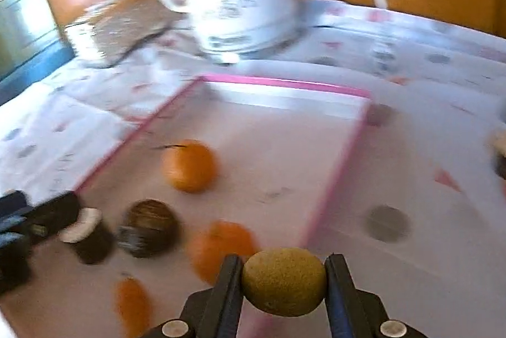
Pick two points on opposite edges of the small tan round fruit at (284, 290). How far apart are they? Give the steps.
Physical span ≈ 2.4 cm
Edge pixels: (284, 247), (284, 317)
Apparent span = 317 - 247 = 70 px
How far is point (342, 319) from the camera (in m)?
0.087
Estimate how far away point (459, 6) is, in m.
0.380
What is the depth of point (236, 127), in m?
0.315
